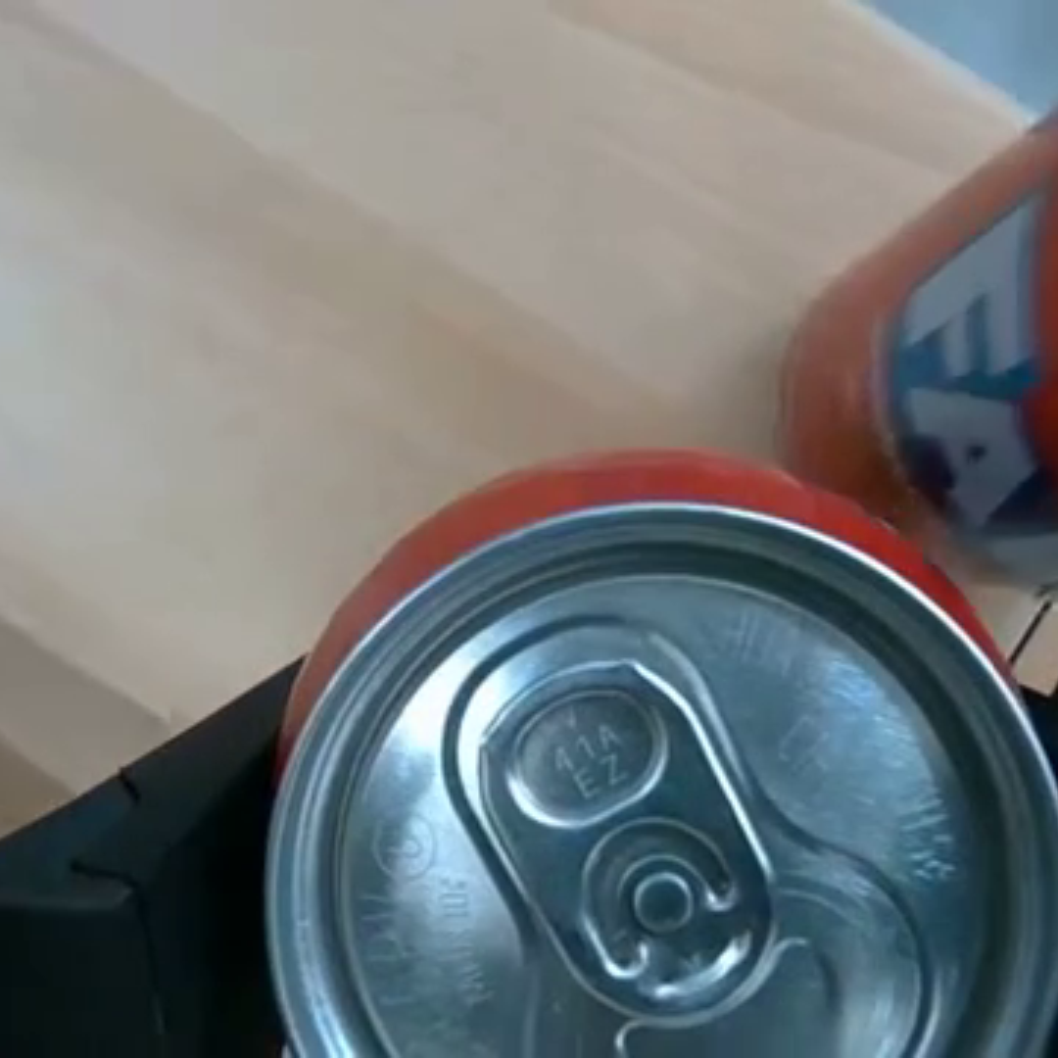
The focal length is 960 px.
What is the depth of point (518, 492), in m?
0.072
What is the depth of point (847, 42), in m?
0.188
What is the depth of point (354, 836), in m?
0.068
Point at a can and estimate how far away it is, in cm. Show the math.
Position in the image: (668, 818)
Endpoints: (289, 755), (1038, 755)
Size in pixels = 1038 - 289 = 749 px
Real size ~ 5.4 cm
Depth = focal length * real size / size in pixels = 960 * 5.4 / 749 = 6.9 cm
